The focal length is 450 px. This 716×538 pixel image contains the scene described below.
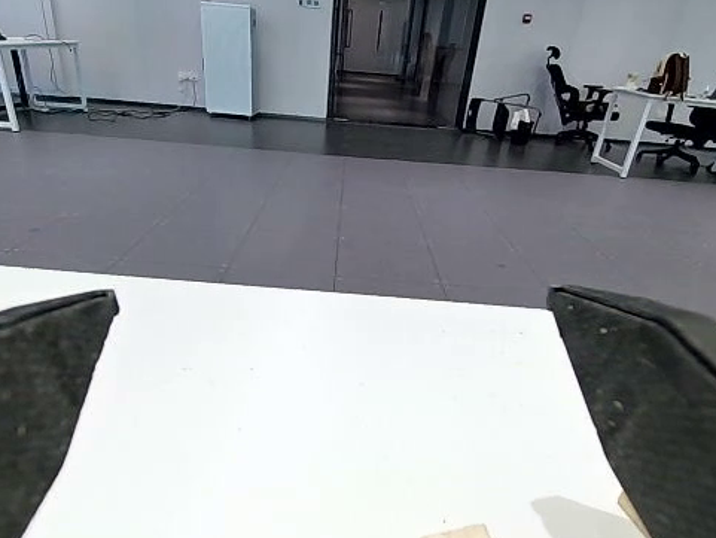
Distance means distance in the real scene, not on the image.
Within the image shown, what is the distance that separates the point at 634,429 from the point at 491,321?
0.381 metres

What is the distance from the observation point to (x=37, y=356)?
0.071 meters

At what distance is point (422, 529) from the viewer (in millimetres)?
234

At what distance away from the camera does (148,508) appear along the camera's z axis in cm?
23.4

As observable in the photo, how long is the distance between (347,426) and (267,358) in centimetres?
9.6

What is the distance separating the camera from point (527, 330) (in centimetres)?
43.0

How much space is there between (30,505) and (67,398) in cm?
1.8

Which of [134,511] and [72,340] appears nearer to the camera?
[72,340]

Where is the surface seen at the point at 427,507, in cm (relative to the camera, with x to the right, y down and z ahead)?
(3.9, 13.4, 24.7)

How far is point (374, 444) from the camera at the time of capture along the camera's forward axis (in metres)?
0.288

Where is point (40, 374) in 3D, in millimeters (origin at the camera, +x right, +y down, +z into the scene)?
(-51, 17, 73)

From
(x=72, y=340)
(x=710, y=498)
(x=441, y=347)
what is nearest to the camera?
(x=710, y=498)

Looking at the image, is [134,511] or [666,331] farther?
[134,511]

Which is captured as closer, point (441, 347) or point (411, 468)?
point (411, 468)

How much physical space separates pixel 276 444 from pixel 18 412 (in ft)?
0.759

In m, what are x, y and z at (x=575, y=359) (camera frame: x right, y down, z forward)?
(0.042, 0.018, 0.086)

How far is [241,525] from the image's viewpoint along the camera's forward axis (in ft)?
0.753

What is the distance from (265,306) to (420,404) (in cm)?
18.5

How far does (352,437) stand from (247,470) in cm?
6.9

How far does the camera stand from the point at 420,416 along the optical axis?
12.39 inches

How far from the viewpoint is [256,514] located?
9.29 inches

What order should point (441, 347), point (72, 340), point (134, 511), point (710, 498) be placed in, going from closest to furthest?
1. point (710, 498)
2. point (72, 340)
3. point (134, 511)
4. point (441, 347)

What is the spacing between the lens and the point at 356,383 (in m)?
0.340
